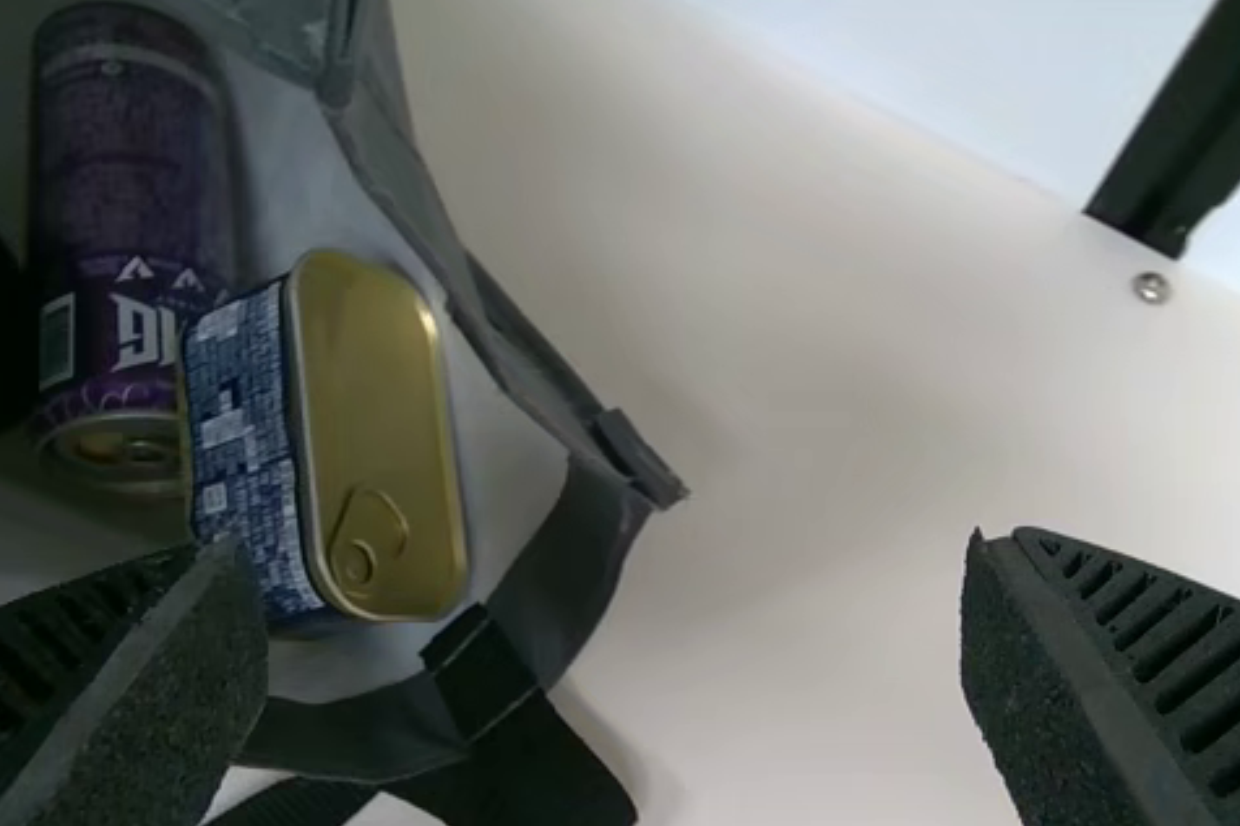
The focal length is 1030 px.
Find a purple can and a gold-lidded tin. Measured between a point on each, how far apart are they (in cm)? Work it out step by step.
Purple can: pixel (131, 238), depth ≈ 28.9 cm
Gold-lidded tin: pixel (389, 436), depth ≈ 28.3 cm
Difference across the image ≈ 9.5 cm
Depth difference = 28.9 - 28.3 = 0.6 cm
Straight-line distance = √(difference across the image² + depth difference²) = √(9.5² + 0.6²) = 9.5 cm
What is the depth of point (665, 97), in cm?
40.1
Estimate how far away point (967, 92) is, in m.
0.383
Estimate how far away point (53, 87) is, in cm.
31.0
